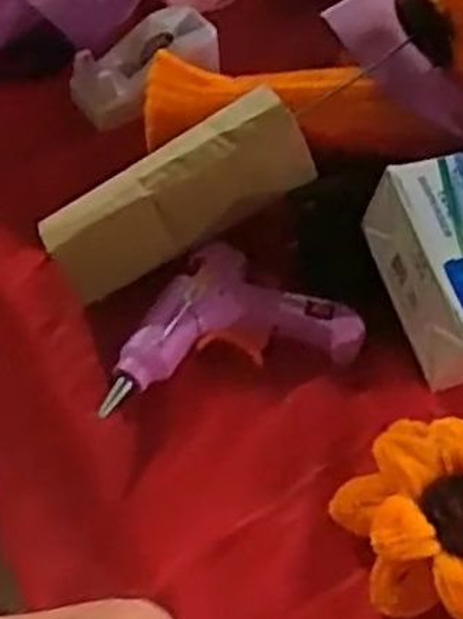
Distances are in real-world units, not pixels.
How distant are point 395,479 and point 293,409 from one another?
0.069 meters

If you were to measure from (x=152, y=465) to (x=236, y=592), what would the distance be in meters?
0.075

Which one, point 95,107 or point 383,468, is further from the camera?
point 95,107

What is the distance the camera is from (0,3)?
0.592 metres

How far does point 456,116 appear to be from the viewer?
21.09 inches

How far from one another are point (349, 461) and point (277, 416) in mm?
43

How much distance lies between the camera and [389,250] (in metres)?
0.487

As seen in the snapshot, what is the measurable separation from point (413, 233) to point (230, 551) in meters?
0.178

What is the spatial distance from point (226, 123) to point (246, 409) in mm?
155

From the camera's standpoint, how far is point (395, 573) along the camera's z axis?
0.411m

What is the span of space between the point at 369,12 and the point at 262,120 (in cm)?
13.6

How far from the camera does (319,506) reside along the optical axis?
1.468 ft

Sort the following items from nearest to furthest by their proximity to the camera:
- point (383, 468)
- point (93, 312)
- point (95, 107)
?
point (383, 468) → point (93, 312) → point (95, 107)

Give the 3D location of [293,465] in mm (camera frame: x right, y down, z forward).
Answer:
(31, 76, 463)

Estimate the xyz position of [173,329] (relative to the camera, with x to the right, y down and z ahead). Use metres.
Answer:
(-0.031, 0.010, 0.488)

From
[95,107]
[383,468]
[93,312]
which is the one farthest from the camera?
[95,107]

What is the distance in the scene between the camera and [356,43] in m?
0.573

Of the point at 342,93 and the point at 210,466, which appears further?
the point at 342,93

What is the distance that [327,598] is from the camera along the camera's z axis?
423mm

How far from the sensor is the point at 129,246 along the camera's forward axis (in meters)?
0.514

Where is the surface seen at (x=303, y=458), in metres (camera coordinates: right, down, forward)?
(0.036, 0.073, 0.464)

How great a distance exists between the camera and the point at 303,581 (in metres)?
0.431

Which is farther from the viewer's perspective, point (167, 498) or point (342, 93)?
point (342, 93)
